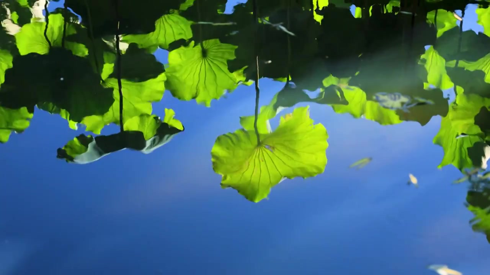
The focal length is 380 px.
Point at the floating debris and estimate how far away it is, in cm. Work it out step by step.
Pixel: (278, 27)
Edge pixels: (262, 19), (295, 34)
Size in the image = sqrt((295 - 262)^2 + (34 - 19)^2) = 36 px
Real size: about 12.0 cm
Depth = focal length * real size / size in the image = 380 * 12.0 / 36 = 126.7 cm
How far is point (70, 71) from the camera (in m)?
1.203
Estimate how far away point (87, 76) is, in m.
1.191
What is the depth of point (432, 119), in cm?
116.8
